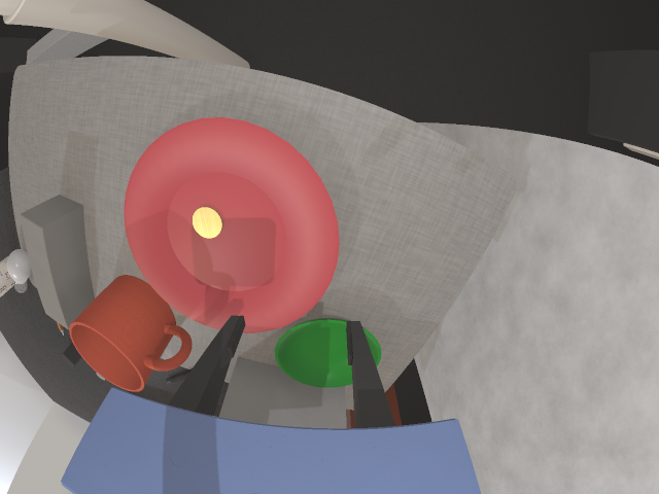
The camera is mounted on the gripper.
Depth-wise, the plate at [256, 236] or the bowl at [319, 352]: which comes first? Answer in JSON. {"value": "plate"}
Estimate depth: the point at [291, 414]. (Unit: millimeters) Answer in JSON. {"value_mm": 216}
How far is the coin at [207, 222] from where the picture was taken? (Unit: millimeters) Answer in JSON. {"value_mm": 185}
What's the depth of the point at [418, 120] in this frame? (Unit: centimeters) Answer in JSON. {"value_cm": 97.7}
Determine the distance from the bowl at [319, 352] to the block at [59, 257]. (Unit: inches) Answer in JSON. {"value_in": 10.8}
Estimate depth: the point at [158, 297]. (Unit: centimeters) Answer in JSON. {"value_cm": 21.9}
